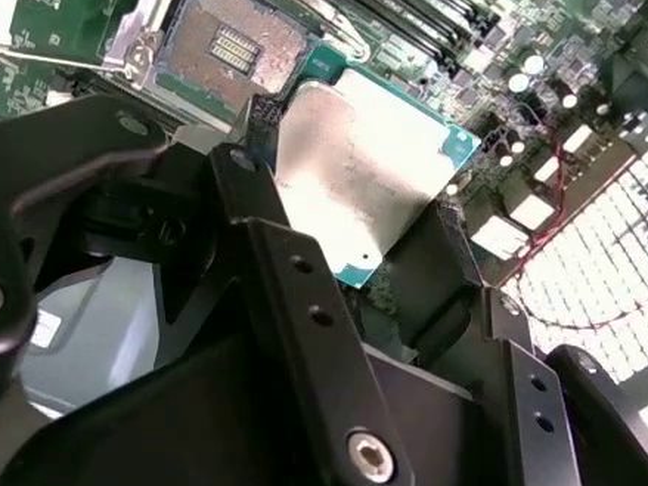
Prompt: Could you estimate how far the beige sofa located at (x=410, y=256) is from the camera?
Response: Not in view.

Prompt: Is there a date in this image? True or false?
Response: False.

